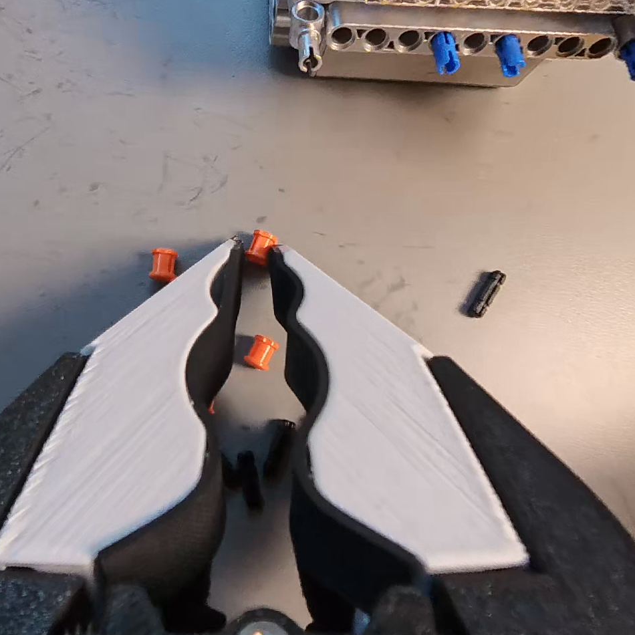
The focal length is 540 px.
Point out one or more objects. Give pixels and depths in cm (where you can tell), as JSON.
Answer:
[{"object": "tiny orange bushing", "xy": [260, 244]}, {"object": "black pin", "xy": [485, 291], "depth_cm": 16.3}]

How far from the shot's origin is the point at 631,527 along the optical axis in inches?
6.58

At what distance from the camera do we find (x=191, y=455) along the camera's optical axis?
0.248 ft

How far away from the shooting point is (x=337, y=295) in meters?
0.114

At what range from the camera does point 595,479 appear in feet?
0.547

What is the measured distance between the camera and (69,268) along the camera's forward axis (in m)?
0.142

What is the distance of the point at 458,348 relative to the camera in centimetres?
16.3

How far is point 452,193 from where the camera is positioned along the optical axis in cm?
16.9

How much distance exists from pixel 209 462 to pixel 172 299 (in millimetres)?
43

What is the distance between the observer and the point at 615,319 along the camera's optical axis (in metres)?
0.174

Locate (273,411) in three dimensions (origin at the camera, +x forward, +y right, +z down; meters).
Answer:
(0.150, -0.013, 0.026)

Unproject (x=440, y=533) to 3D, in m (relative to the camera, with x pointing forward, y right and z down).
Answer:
(0.069, 0.015, 0.027)
